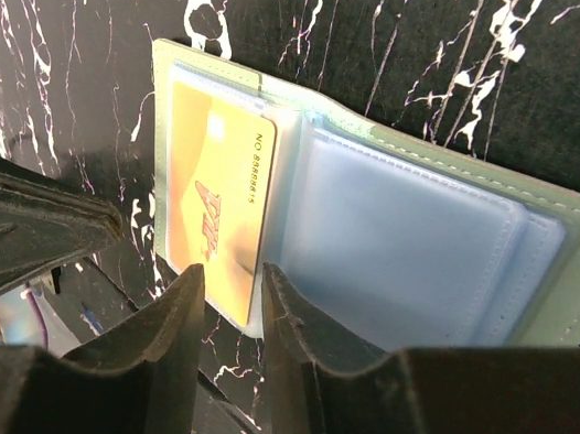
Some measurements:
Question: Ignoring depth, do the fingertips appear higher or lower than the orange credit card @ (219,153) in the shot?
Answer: In the shot, the fingertips appear lower than the orange credit card @ (219,153).

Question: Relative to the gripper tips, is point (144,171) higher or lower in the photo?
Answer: Point (144,171) is higher in the photo.

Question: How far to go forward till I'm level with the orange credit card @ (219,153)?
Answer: Only counting the approach direction, the orange credit card @ (219,153) is forward of the fingertip plane by 1.3in.

